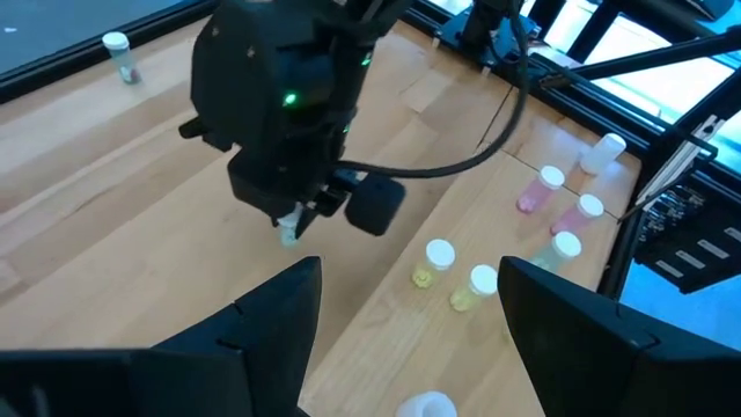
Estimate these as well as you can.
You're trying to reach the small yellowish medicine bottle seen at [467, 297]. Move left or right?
right
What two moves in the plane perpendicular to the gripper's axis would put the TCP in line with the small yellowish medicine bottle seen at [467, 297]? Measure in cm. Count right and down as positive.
(7.5, 13.6)
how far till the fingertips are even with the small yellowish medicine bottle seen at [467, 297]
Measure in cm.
20.1
